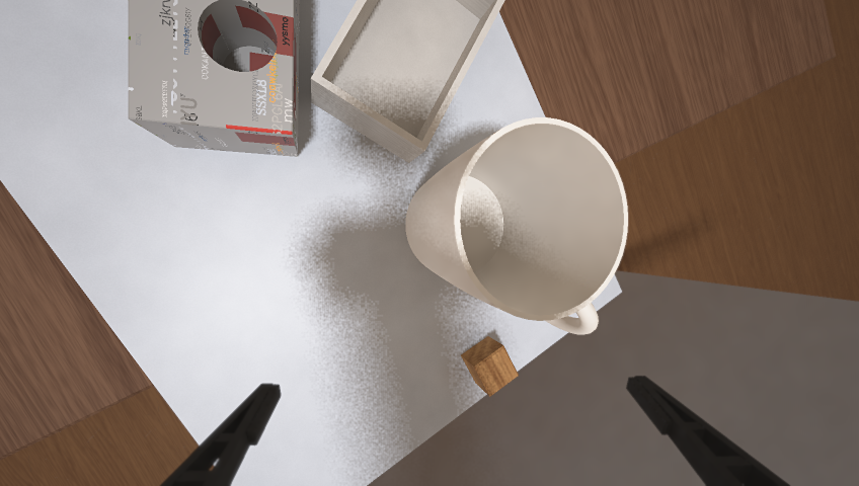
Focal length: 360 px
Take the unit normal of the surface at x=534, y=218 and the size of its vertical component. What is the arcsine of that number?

4 deg

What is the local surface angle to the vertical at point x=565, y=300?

1 deg

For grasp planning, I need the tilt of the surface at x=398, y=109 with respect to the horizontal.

0 deg

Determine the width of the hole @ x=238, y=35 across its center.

35 mm

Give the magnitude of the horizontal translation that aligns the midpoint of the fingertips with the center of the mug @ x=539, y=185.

81 mm

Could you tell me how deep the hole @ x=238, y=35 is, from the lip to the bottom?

47 mm

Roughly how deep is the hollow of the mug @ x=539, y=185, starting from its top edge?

108 mm

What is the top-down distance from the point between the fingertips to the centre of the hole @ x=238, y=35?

157 mm

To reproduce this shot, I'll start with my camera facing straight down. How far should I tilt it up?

18 deg

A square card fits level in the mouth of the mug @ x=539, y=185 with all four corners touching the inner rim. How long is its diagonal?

88 mm

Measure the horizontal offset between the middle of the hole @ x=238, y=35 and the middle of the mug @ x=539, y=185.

166 mm

